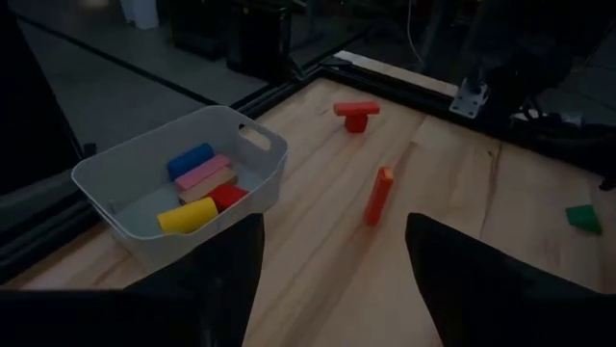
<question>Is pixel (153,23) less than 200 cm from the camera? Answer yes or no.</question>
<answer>no</answer>
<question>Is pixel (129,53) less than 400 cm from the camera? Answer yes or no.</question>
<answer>yes</answer>
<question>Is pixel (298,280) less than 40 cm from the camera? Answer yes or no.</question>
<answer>yes</answer>
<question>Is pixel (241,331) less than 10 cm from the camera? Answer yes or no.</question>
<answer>yes</answer>
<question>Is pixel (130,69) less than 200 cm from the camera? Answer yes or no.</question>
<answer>no</answer>
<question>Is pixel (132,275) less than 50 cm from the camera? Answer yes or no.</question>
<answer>yes</answer>
